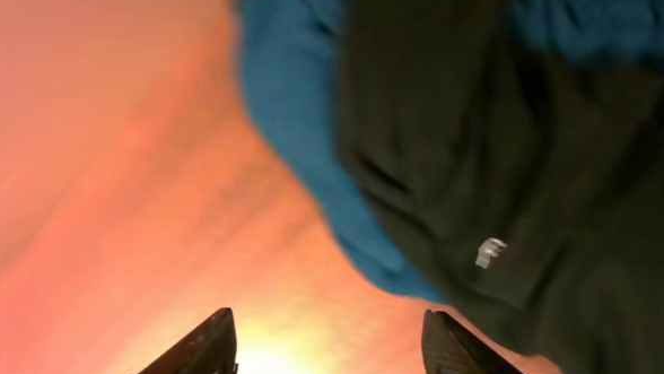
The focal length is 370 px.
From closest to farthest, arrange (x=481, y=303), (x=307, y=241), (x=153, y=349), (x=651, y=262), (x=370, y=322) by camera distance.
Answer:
(x=651, y=262) → (x=481, y=303) → (x=370, y=322) → (x=307, y=241) → (x=153, y=349)

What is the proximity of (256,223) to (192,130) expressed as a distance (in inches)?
5.68

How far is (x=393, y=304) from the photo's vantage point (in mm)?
271

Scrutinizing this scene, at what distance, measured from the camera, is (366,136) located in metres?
0.244

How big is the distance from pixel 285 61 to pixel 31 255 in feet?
1.483

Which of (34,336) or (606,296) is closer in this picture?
(606,296)

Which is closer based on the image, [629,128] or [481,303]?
[629,128]

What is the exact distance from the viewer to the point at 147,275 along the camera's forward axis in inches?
15.44

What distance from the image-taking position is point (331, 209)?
0.288m

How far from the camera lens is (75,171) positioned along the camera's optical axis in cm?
47.8

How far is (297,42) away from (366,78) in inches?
4.76

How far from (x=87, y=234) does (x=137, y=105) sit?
17.1 centimetres

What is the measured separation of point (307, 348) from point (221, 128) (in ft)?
0.774

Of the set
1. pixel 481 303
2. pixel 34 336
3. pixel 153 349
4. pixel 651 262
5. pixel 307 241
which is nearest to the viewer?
pixel 651 262

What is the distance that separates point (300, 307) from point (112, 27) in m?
0.346

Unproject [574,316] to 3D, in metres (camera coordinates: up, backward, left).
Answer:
(-0.072, -0.197, -0.134)

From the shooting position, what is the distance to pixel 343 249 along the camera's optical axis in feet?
0.952

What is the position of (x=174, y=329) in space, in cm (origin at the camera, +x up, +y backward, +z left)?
(-14.1, -36.0, 15.5)

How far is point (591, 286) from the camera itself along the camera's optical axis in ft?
0.628

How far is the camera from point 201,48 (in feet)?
1.421

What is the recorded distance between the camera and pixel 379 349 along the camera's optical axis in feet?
0.879

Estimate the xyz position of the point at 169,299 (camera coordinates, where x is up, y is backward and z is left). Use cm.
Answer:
(-11.5, -37.1, 16.4)

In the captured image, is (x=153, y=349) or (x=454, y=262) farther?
(x=153, y=349)
